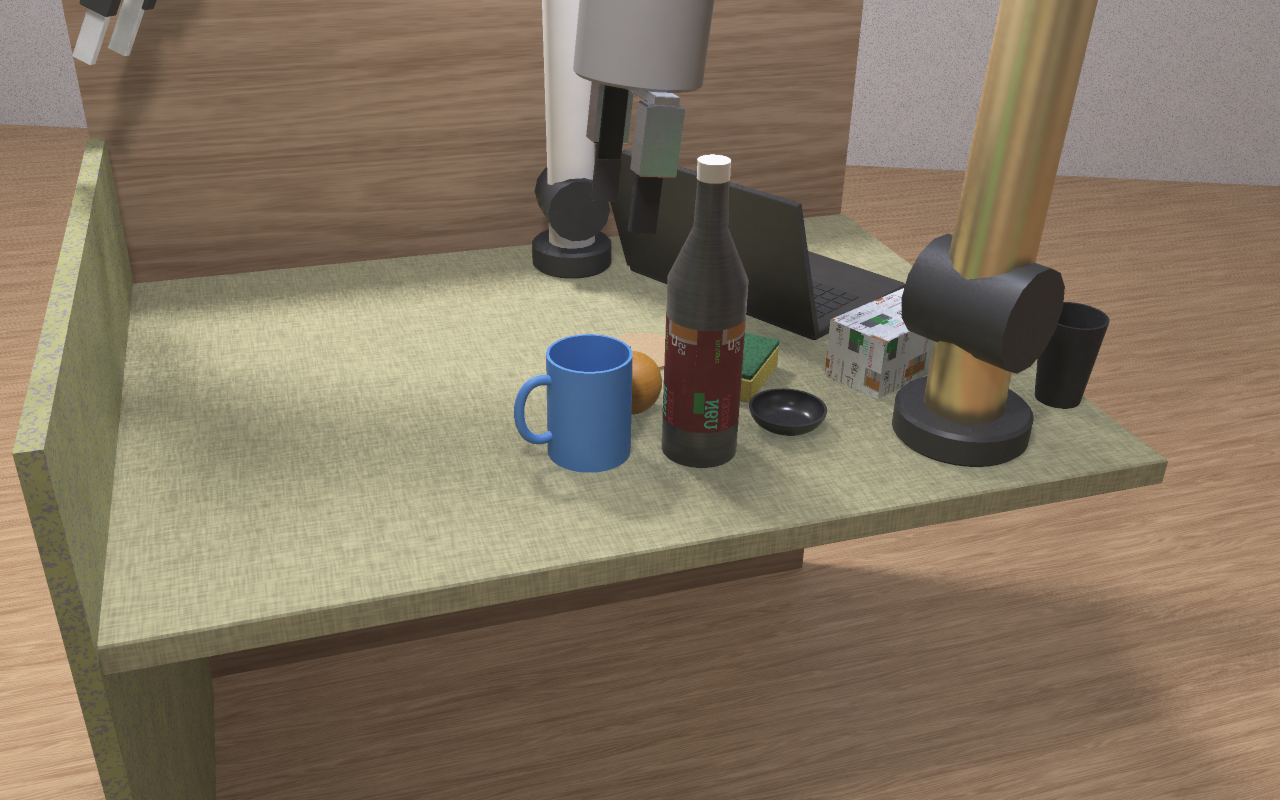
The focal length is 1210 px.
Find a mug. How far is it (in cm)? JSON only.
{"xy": [584, 403], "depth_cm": 114.3}
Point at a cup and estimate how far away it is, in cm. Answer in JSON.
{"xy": [1070, 356], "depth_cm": 127.6}
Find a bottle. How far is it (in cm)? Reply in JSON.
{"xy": [705, 331], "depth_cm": 112.0}
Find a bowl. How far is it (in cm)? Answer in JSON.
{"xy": [787, 411], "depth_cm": 128.6}
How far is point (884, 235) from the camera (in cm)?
365.8
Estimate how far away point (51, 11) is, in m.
4.23
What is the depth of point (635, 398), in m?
1.25
